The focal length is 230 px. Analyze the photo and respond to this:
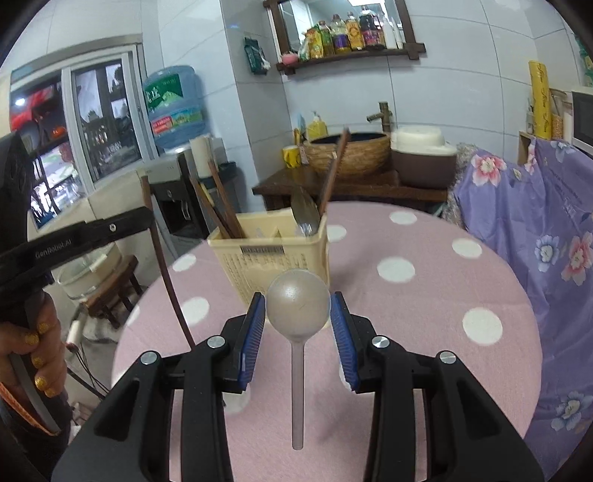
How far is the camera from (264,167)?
1070mm

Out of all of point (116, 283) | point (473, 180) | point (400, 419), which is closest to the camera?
point (400, 419)

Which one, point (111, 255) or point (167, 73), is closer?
point (111, 255)

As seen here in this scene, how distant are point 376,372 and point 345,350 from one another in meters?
0.02

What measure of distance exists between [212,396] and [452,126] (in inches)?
49.49

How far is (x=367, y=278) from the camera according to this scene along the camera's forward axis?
0.39m

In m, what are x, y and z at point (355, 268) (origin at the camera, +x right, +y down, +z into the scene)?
(0.109, 0.050, 0.416)

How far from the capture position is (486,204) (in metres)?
0.53

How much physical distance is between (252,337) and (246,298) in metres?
0.25

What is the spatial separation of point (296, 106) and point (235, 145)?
0.45m

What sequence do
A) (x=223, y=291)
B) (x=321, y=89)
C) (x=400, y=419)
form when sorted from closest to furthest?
1. (x=400, y=419)
2. (x=223, y=291)
3. (x=321, y=89)

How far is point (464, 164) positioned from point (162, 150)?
1426 mm

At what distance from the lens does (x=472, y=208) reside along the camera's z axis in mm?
565

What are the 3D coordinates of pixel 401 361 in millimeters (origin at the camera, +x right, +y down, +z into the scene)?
(35, 40, 63)

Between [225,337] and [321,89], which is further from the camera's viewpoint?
[321,89]

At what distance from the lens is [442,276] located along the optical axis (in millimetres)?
344

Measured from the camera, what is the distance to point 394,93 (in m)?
0.88

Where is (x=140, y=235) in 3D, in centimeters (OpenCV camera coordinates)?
(-80.2, -2.9, 98.5)

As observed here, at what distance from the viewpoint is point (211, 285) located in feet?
1.48

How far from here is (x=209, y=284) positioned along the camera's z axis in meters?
0.46

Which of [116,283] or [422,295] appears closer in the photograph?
[422,295]

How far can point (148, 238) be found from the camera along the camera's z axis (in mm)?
1031

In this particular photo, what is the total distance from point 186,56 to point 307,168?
902 millimetres
